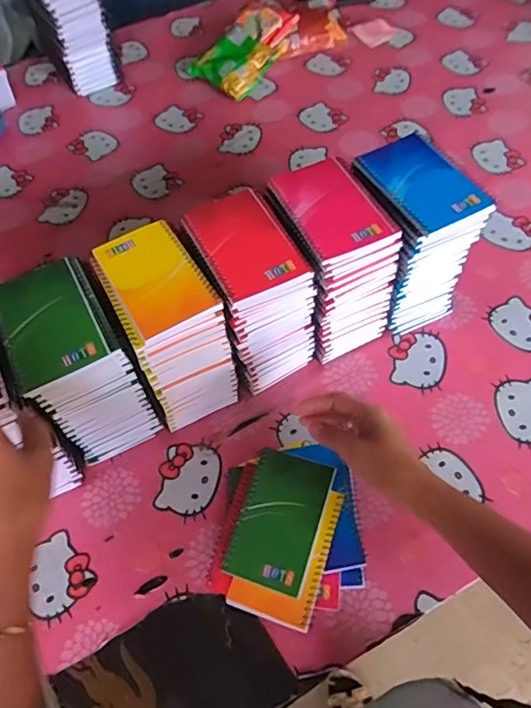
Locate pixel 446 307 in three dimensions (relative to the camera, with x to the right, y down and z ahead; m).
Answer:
(0.239, -0.062, 0.677)

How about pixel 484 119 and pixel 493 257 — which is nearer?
pixel 493 257

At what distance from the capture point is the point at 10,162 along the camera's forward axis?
90.3 cm

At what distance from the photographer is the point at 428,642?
4.193 feet

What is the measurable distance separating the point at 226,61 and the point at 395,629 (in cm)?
94.8

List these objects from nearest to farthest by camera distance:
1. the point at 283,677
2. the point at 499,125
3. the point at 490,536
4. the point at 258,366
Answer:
1. the point at 490,536
2. the point at 283,677
3. the point at 258,366
4. the point at 499,125

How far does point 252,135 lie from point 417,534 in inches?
27.95

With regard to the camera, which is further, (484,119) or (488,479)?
(484,119)

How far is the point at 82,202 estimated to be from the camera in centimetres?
84.5

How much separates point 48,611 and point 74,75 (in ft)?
3.010

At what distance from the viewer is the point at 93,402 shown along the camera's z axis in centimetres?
51.1

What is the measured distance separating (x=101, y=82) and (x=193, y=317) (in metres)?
0.761

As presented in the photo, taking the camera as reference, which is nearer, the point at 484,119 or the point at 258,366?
the point at 258,366

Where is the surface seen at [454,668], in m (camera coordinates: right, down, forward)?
(0.461, 0.765, 1.251)

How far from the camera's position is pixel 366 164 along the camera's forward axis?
0.546 metres

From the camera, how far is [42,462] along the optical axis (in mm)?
386

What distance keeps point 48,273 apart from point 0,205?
45.6cm

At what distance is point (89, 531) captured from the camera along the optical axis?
1.857ft

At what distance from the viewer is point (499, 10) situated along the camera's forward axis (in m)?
1.102

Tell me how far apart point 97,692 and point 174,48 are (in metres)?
1.135

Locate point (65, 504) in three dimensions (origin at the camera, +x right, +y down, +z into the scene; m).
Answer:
(-0.227, 0.171, 0.582)

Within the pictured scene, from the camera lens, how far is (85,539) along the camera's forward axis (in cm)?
56.2

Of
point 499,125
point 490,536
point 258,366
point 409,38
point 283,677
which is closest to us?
point 490,536
